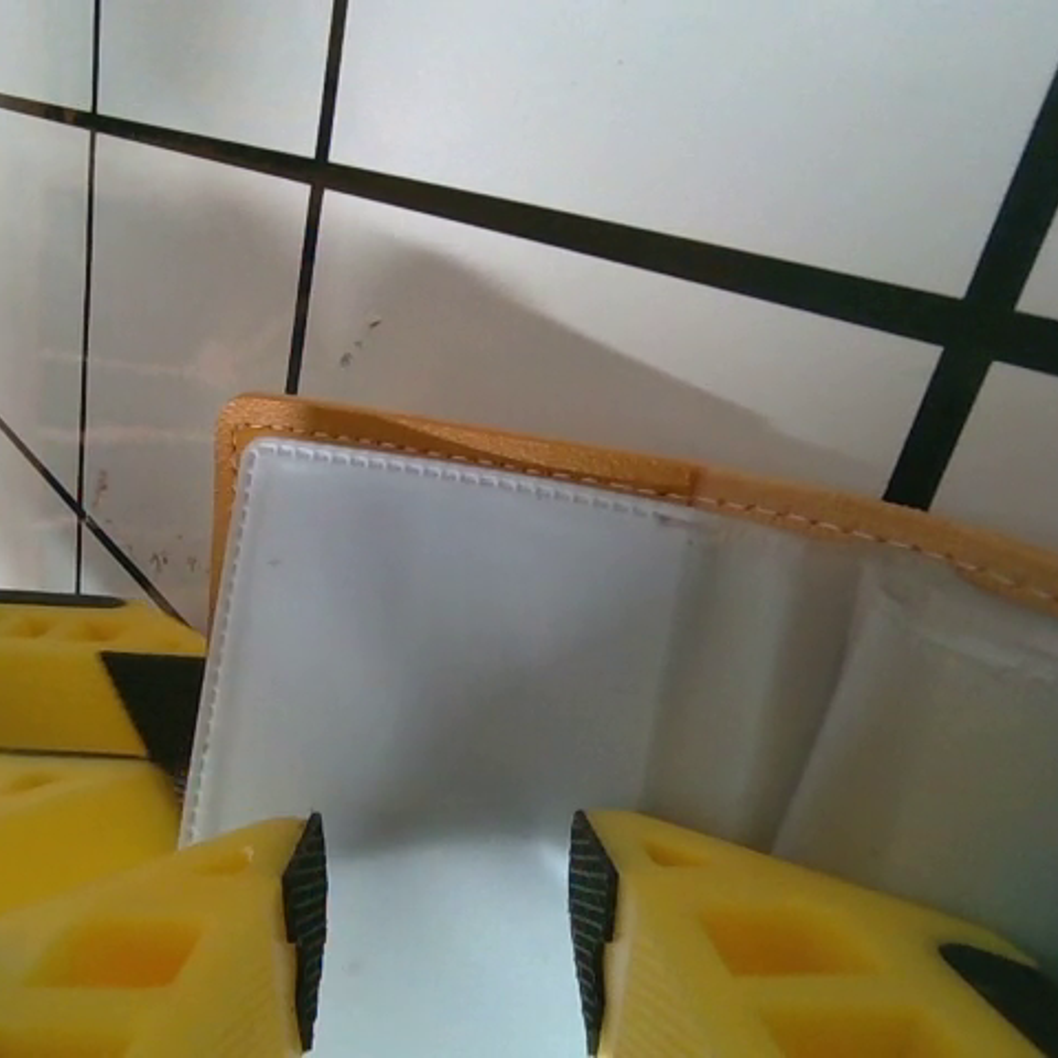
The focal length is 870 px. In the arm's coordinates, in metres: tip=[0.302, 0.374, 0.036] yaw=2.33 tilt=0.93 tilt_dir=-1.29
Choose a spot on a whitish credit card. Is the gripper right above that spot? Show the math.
Whitish credit card: at (444, 970)
Going straight down, the gripper lands at: (502, 838)
Offset right in the image ≈ -0.009 m
Offset up in the image ≈ -0.019 m
Image right, in the arm's axes = (cos(yaw), sin(yaw)) = (cos(2.33), sin(2.33)) = (-0.688, 0.725)
Image up, in the arm's axes = (-sin(yaw), cos(yaw)) = (-0.725, -0.688)
Move = offset right × image right + offset up × image up = -0.009 × (-0.688, 0.725) + (-0.019) × (-0.725, -0.688) = (0.020, 0.007) m
Target = tip + move = (0.302, 0.374) + (0.020, 0.007) = (0.322, 0.381) m
Distance to move = √(0.020² + 0.007²) = 0.021 m
Lined up (within 0.02 m)? 0.021 ≥ 0.02, so no
